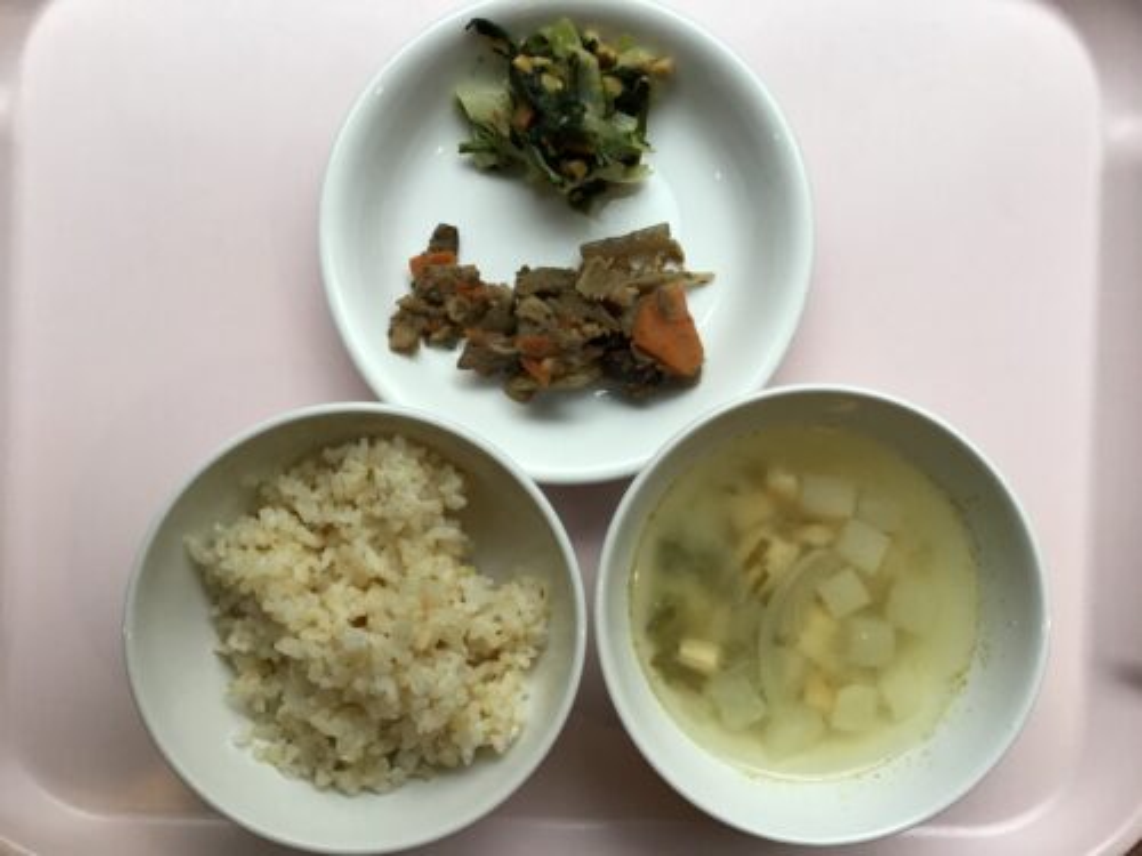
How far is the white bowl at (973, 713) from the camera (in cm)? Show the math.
Edge pixels: (821, 385), (821, 846)
True span ≈ 13.8 cm
Span in pixels = 846 - 385 = 461 px
Focal length ≈ 1020 px
Distance = focal length · true span / span in pixels = 1020 · 13.8 / 461 = 30.5 cm
